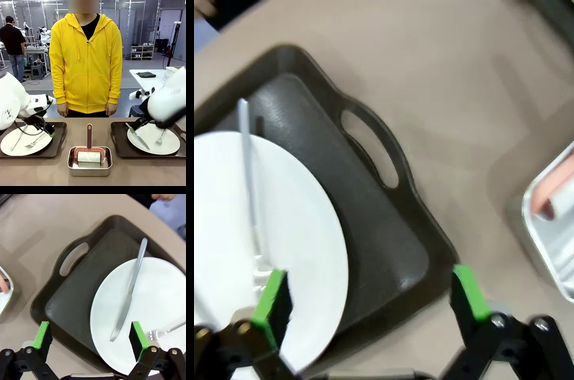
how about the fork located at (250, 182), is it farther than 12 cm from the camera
yes
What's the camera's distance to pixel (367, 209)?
25.8 cm
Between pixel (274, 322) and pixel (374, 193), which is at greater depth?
pixel (374, 193)
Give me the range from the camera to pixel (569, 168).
21.1 cm
